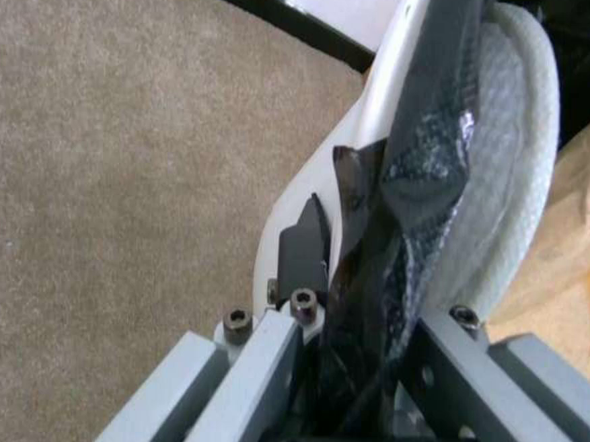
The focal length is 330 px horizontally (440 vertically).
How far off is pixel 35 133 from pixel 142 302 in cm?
19.3

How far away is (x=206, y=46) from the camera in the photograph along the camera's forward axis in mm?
571

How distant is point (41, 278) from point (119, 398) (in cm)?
13.0

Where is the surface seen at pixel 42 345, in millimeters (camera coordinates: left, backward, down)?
(263, -338, 97)

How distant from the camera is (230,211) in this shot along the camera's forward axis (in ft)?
1.693

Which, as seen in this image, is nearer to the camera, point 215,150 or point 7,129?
point 7,129

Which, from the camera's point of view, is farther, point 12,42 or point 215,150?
point 215,150

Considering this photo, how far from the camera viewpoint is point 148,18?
515 mm

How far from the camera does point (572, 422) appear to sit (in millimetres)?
64

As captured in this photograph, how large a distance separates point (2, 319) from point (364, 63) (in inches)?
30.98

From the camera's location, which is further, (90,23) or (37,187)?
(90,23)

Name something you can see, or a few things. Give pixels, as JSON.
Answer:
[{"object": "black bag", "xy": [405, 182]}]

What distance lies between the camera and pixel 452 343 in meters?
0.080

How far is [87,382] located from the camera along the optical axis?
0.353 m

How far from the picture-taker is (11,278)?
0.338 metres

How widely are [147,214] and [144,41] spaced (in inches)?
8.35

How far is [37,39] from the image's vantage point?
0.411 m

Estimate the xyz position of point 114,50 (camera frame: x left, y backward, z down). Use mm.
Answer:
(260, -468, -184)
